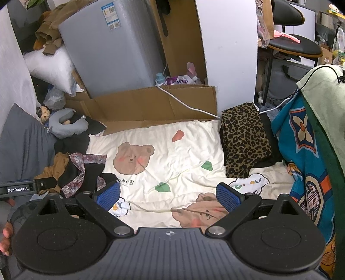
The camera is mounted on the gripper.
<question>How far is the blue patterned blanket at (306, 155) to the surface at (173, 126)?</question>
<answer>Around 67.2 cm</answer>
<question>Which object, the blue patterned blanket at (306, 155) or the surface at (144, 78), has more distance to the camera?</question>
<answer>The surface at (144, 78)</answer>
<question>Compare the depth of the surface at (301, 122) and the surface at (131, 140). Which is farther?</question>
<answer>The surface at (131, 140)</answer>
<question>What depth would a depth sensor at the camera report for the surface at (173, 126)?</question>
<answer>Around 88.3 cm</answer>
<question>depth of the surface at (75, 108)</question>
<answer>Around 98.9 cm</answer>
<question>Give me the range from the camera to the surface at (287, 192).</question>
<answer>Around 49.6 cm</answer>
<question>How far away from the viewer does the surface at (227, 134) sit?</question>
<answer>Around 67.3 cm</answer>
